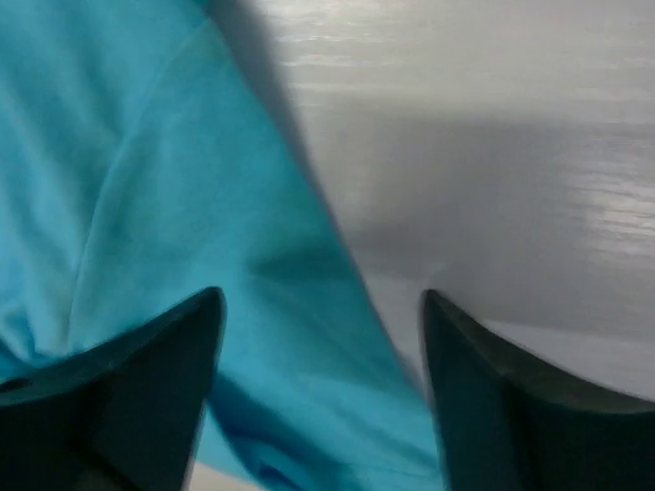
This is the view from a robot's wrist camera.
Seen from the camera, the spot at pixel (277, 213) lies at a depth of 15 cm.
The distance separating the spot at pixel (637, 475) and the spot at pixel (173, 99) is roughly 14 cm.
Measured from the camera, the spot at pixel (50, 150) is 16 cm away.
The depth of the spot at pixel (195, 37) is 13 cm.
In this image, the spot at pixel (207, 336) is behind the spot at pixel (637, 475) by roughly 9 cm.
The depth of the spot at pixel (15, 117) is 16 cm.
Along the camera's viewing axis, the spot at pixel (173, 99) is 14 cm out.
